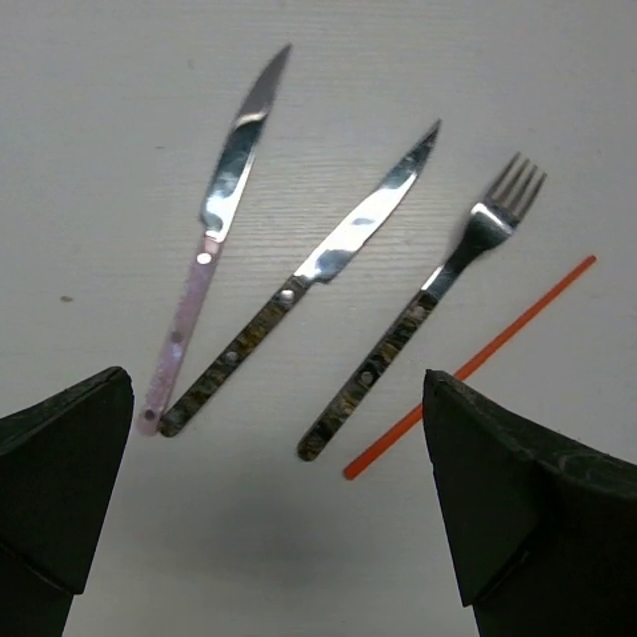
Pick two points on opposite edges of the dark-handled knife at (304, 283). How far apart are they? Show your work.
Physical size: about 22.0 cm
Edges: (163, 434), (432, 149)
Size in pixels = sqrt((432 - 163)^2 + (434 - 149)^2) = 392 px
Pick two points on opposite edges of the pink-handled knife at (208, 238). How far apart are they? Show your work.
Physical size: about 22.2 cm
Edges: (141, 432), (270, 62)
Size in pixels = sqrt((270 - 141)^2 + (432 - 62)^2) = 392 px
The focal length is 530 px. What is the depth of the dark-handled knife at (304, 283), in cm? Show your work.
Distance = focal length * physical size / size in pixels = 530 * 22.0 / 392 = 29.7 cm
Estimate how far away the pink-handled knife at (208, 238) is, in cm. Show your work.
Distance = focal length * physical size / size in pixels = 530 * 22.2 / 392 = 30.0 cm
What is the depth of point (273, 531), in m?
0.293
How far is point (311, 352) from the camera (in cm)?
29.5
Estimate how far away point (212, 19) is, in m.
0.298
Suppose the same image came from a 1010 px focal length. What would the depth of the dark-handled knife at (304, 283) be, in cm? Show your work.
Distance = focal length * physical size / size in pixels = 1010 * 22.0 / 392 = 56.7 cm
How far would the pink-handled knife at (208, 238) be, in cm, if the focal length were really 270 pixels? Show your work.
Distance = focal length * physical size / size in pixels = 270 * 22.2 / 392 = 15.3 cm
